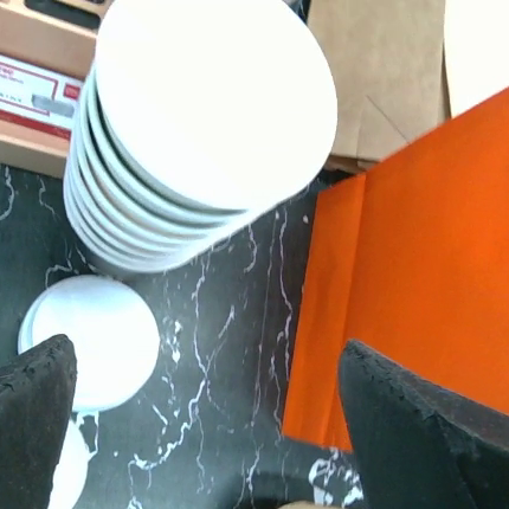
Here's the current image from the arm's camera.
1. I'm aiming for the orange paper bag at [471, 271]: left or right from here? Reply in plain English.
Right.
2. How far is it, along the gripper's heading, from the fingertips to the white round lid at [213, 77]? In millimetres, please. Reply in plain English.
About 85 millimetres.
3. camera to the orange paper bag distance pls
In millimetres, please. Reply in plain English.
It's roughly 257 millimetres from the lens.
